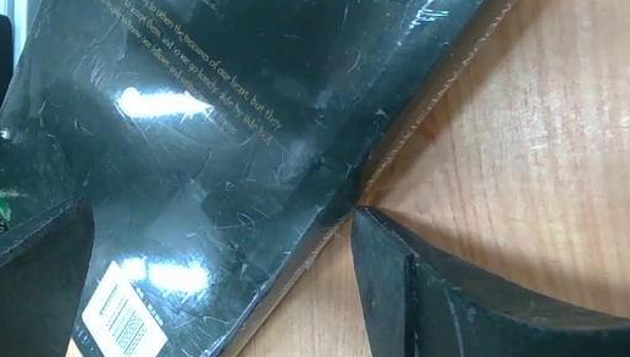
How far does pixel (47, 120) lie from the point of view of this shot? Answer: around 19.5 cm
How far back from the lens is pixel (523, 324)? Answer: around 6.6 cm
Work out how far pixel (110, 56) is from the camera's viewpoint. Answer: around 17.3 cm
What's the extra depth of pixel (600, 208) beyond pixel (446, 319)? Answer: around 4.7 cm
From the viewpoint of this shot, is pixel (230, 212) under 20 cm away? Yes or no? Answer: yes
